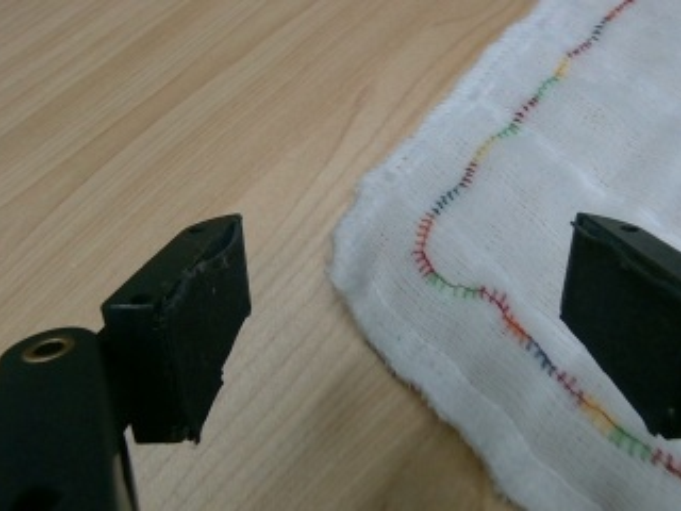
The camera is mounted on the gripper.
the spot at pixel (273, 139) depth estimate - 17.6 centimetres
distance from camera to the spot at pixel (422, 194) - 15.6 centimetres
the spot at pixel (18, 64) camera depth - 21.4 centimetres
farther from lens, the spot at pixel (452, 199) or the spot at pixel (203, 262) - the spot at pixel (452, 199)
